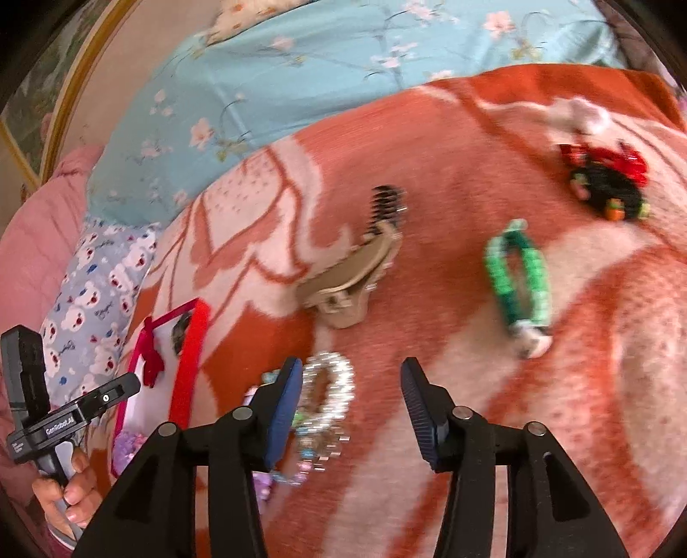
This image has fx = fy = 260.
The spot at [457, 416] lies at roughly 0.07 m from the camera.
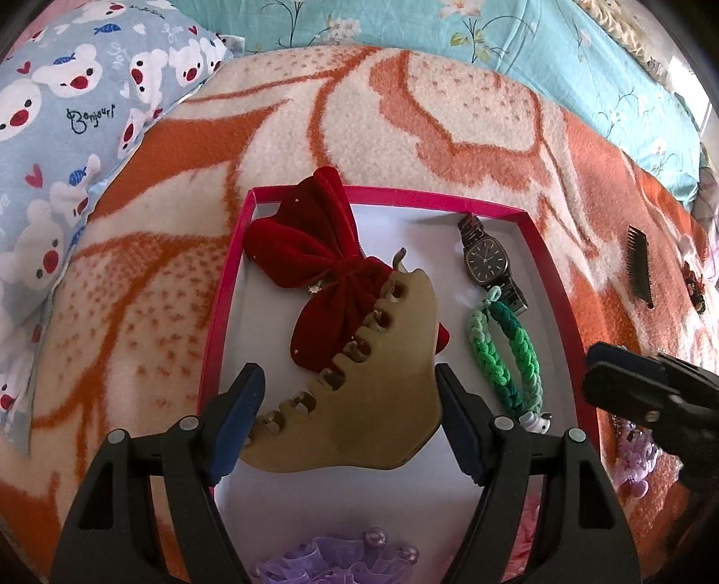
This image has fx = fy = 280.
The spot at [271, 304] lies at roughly 0.15 m from the camera.
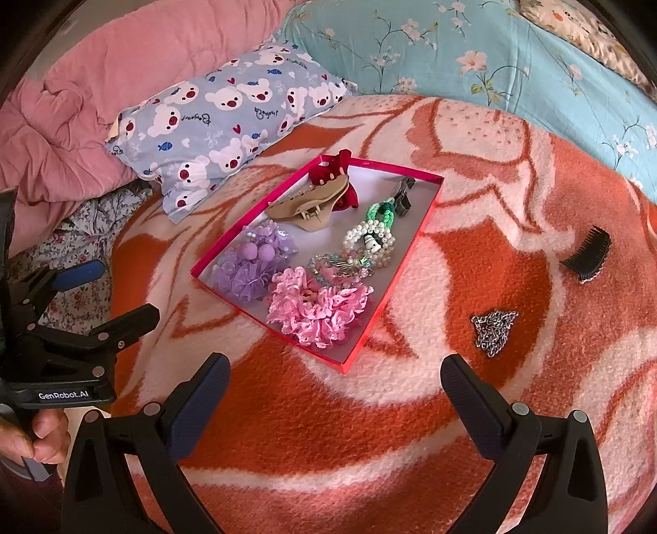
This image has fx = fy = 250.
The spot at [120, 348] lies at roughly 0.10 m from the camera.
